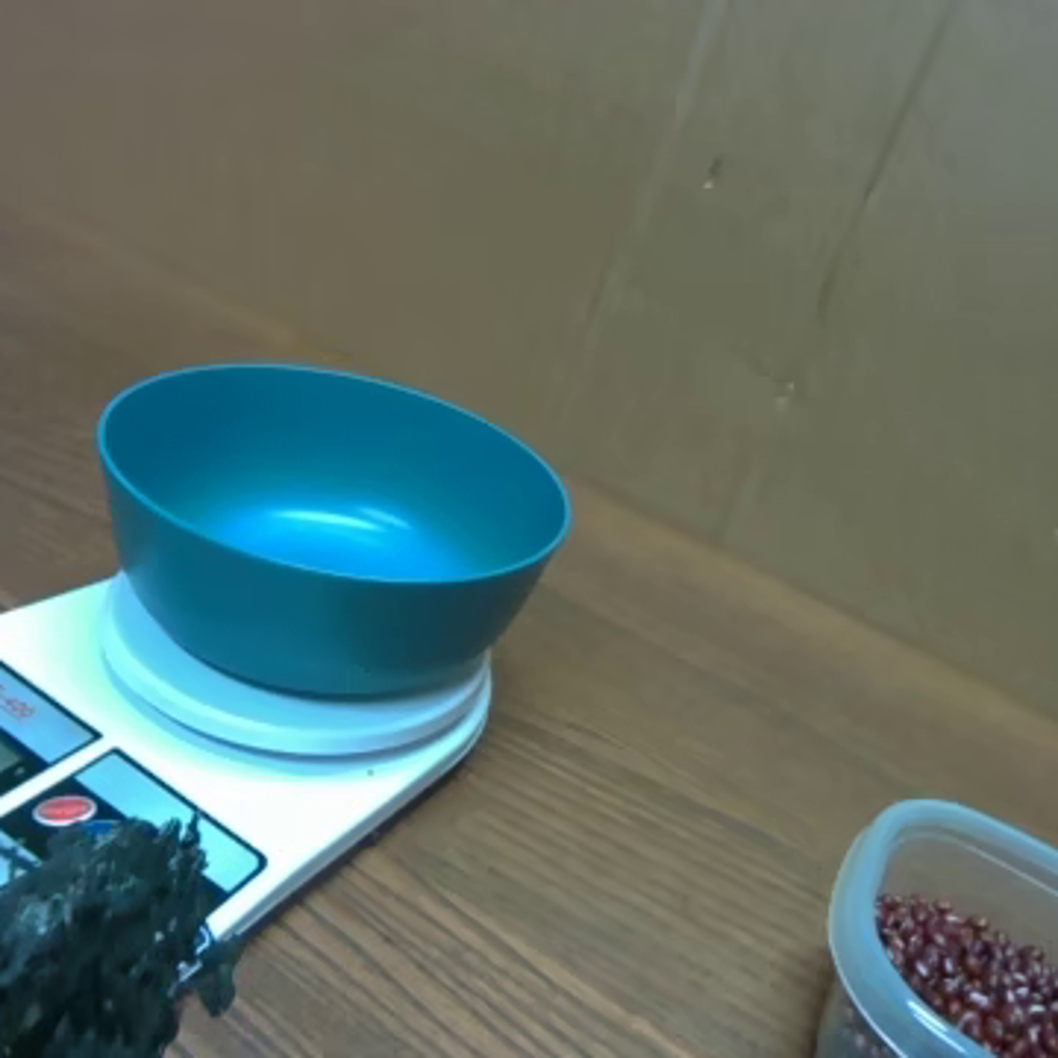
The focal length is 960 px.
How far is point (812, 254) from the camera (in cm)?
59.7
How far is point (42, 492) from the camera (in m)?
0.445
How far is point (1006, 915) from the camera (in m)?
0.336
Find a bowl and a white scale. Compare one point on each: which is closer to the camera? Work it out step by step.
Bowl: pixel (345, 518), depth ~ 42.1 cm
White scale: pixel (45, 721), depth ~ 30.0 cm
Comparison: 30.0 < 42.1
Closer to the camera: white scale
